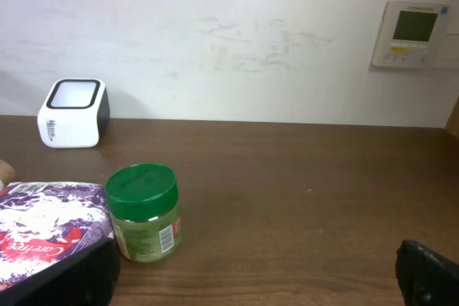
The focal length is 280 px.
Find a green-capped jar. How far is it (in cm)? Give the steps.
Position in the image: (142, 186)
Edges: (138, 165), (150, 260)
Size in pixels = sqrt((150 - 138)^2 + (260 - 165)^2) = 96 px
True size ≈ 9.9 cm
Distance from the camera = focal length * true size / size in pixels = 280 * 9.9 / 96 = 28.9 cm
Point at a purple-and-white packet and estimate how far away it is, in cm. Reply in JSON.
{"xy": [46, 216], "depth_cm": 25.0}
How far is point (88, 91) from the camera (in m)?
0.504
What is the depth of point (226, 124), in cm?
62.1
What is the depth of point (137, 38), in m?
0.534
